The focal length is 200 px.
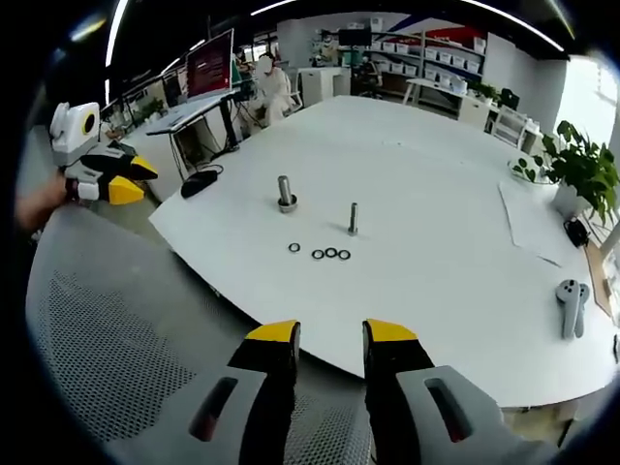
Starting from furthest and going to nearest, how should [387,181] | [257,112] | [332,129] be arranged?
[257,112], [332,129], [387,181]

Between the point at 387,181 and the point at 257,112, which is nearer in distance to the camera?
the point at 387,181

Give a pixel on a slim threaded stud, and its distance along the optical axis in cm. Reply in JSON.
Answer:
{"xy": [354, 218], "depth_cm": 31.3}

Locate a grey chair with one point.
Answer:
(116, 340)

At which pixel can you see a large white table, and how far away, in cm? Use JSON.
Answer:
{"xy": [436, 223], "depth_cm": 34.1}

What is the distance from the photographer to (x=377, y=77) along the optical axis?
3.388m

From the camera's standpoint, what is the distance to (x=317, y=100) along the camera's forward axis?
308.6cm

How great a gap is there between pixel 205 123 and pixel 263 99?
72.9cm

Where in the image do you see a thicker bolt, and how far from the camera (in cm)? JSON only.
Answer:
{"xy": [287, 193], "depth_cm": 35.5}

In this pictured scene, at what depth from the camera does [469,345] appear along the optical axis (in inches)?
7.63

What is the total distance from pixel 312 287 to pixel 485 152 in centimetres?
80.5

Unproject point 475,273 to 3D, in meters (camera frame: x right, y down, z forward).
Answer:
(0.254, 0.070, 0.265)

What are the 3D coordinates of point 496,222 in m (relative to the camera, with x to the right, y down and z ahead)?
(0.390, -0.022, 0.333)

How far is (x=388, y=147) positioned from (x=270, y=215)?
393mm

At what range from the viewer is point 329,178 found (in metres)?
0.442

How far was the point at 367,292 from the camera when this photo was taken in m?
0.268

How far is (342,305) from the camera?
0.257m

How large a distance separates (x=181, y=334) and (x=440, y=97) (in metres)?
5.650

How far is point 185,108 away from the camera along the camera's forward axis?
0.537m

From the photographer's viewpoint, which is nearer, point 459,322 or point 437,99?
point 459,322

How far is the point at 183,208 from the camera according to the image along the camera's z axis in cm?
41.7
